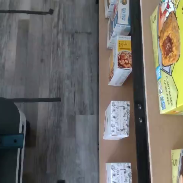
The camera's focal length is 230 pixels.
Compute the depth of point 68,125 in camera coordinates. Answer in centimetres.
Around 101.0 centimetres
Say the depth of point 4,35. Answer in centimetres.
Around 111.7 centimetres
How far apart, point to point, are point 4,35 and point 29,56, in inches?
Around 6.6 inches
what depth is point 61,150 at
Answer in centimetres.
Around 98.4 centimetres
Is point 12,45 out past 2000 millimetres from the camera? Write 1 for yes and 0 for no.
0
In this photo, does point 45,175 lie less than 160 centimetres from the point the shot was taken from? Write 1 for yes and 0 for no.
1
